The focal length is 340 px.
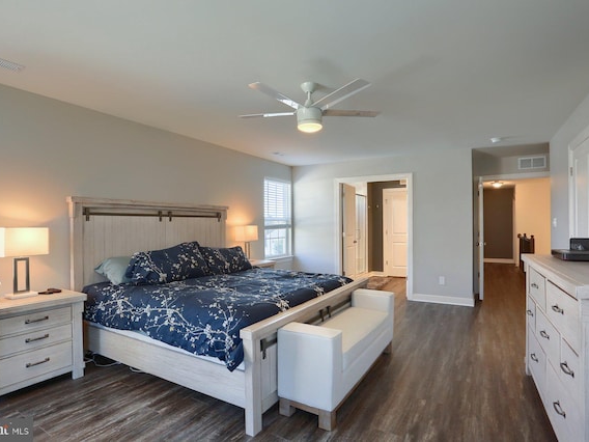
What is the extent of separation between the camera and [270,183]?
626 centimetres

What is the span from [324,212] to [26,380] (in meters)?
4.93

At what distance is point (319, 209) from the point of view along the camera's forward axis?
6579 mm

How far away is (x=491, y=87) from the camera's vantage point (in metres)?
2.91

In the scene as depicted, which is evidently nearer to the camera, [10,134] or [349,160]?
[10,134]

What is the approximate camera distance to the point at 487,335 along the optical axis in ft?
12.9

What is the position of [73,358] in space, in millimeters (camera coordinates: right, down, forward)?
(-1882, 1168, 2888)

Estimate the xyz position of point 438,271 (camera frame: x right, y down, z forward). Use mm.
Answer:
(2324, 813, 5506)

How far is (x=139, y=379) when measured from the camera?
9.51 ft

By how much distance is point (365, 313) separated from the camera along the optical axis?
3.11 m

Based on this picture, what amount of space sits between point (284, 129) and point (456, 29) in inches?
92.7

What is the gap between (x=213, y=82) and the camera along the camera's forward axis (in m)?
2.79

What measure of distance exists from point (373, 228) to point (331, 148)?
3.76 metres

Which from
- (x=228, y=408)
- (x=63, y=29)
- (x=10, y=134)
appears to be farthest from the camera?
(x=10, y=134)

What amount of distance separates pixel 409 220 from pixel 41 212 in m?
4.97

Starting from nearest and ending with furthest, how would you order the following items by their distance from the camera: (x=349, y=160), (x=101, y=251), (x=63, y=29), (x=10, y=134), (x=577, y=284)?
(x=577, y=284)
(x=63, y=29)
(x=10, y=134)
(x=101, y=251)
(x=349, y=160)

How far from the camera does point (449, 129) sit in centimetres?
420

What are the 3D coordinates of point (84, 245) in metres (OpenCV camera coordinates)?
(-2.08, 0.24, 3.37)

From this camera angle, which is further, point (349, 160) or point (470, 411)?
point (349, 160)

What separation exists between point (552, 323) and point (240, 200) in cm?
431

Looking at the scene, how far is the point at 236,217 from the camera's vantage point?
5404mm

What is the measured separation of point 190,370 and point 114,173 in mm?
2351

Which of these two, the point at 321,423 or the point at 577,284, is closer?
the point at 577,284
